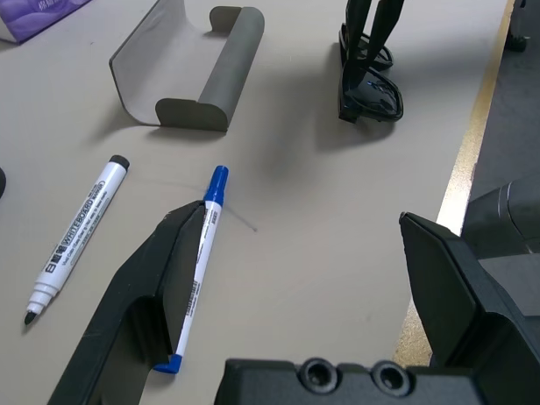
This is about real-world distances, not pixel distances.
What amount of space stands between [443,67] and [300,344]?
288 millimetres

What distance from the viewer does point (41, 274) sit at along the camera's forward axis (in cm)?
19.7

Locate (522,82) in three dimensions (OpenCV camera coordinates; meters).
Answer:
(1.074, -0.509, 1.445)

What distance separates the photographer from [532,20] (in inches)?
68.00

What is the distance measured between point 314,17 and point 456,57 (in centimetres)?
15.7

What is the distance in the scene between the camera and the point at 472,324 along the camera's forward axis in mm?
78

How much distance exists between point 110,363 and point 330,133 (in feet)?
0.786

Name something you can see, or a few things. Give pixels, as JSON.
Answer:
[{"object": "blue-capped marker", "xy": [202, 252]}]

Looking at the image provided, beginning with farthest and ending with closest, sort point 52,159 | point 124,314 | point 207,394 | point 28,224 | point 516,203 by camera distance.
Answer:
point 516,203, point 52,159, point 28,224, point 207,394, point 124,314

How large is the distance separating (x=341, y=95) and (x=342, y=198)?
0.094 m

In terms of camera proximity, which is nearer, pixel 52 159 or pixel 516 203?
pixel 52 159

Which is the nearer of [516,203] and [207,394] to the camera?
[207,394]

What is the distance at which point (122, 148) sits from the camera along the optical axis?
274mm

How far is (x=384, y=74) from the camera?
320mm

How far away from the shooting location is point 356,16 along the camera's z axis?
27.1cm

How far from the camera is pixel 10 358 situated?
18.1 cm

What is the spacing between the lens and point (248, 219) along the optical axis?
0.750ft

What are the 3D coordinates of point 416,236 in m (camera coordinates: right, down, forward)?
(0.047, 0.011, 0.111)
